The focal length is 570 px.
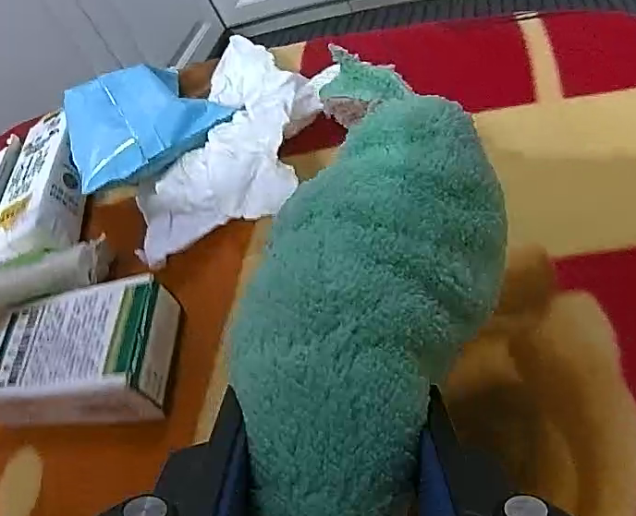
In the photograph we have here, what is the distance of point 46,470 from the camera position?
210 mm

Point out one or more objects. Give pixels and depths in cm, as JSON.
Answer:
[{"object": "green fluffy cloth", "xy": [363, 306], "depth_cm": 9.9}]

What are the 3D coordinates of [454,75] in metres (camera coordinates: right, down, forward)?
(0.067, -0.090, 0.265)

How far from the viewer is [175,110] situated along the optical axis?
0.279m

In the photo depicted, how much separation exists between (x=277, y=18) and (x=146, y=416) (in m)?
1.467

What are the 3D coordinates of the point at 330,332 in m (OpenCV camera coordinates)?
(0.002, 0.013, 0.098)

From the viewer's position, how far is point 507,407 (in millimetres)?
161

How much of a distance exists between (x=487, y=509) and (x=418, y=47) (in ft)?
0.869

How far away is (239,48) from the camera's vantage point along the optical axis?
31.9 centimetres

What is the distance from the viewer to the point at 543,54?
25.2 cm

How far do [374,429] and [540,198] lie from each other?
141mm

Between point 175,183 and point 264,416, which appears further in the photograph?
point 175,183

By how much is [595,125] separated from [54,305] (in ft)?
0.794

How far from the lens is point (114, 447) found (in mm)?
206

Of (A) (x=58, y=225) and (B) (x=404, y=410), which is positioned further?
(A) (x=58, y=225)

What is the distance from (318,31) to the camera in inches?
56.01

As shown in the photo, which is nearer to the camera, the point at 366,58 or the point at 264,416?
the point at 264,416

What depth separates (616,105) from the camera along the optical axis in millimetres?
214
